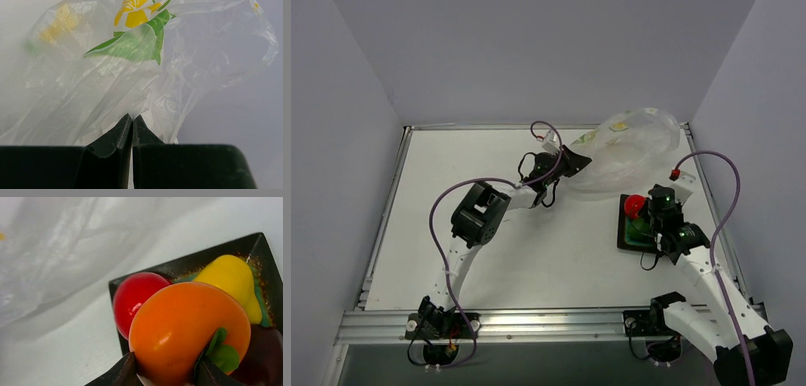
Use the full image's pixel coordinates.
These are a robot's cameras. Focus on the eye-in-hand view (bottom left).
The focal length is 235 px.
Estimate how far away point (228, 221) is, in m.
0.313
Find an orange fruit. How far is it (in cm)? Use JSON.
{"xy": [180, 327], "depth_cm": 12.4}
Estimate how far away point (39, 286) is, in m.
0.337
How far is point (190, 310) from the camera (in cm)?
12.8
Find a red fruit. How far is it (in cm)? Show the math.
Location: (136, 300)
Edge pixels: (116, 323), (153, 273)
Apparent span = √((153 − 116)² + (323 − 273)²) = 62 px
True span ≈ 6.7 cm
Depth = focal length × true span ÷ apparent span = 235 × 6.7 ÷ 62 = 25.4 cm
